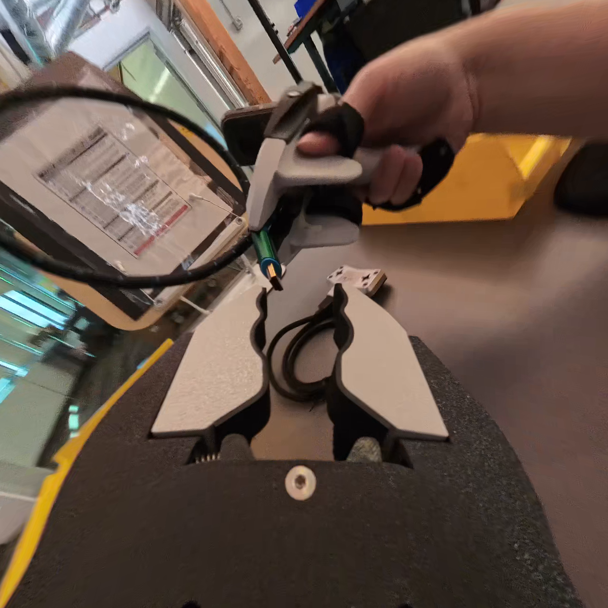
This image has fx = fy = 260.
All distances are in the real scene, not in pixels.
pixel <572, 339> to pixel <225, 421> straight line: 24.2 centimetres
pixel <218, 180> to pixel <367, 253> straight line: 29.6 centimetres
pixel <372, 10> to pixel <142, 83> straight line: 401.0 centimetres
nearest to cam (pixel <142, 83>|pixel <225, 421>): pixel <225, 421>
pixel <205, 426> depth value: 6.3 centimetres
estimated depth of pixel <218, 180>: 45.6 centimetres
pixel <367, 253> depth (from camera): 40.3 centimetres
